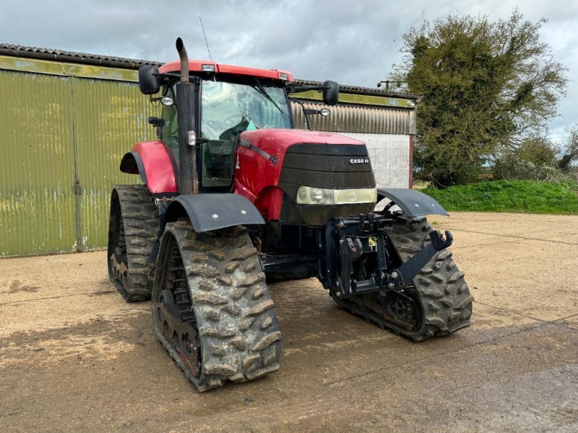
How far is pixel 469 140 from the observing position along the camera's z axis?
21046 mm

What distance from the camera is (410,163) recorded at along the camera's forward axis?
533 inches

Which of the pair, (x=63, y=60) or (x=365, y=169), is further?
(x=63, y=60)

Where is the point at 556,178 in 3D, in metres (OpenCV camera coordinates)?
(11.68, -1.65, 20.49)

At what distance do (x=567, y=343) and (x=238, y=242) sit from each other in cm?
301

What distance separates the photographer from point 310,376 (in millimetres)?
3412

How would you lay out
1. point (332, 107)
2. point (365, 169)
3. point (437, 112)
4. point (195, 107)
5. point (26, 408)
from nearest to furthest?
point (26, 408) → point (365, 169) → point (195, 107) → point (332, 107) → point (437, 112)

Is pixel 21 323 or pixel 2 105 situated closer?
pixel 21 323

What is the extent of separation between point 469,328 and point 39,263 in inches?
260

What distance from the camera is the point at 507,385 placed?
3.28 meters

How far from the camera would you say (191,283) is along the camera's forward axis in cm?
306

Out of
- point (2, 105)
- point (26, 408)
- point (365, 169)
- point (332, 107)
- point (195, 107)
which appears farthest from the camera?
point (332, 107)

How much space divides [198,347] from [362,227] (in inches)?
58.5

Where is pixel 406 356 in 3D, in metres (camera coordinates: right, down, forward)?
(0.94, 1.12, 3.78)

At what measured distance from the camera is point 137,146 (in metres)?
5.38

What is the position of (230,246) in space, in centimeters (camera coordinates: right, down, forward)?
(-40, 20, 325)

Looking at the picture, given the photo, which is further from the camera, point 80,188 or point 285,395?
point 80,188

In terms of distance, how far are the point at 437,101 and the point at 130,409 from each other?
68.0 feet

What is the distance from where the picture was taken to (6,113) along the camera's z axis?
8003 millimetres

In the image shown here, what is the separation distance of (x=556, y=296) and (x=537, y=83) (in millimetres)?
19490

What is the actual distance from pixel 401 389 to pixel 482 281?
3.74m

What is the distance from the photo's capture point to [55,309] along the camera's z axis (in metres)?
5.13

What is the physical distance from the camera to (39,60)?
8201 millimetres
